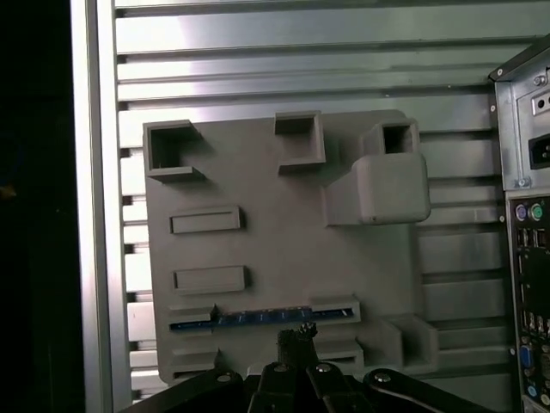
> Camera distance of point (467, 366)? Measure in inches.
~11.1in
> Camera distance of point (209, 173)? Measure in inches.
~10.8in
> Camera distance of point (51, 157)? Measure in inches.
~41.4in
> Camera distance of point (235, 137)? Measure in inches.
~10.8in
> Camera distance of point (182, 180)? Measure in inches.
~10.5in
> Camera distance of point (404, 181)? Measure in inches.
~5.4in
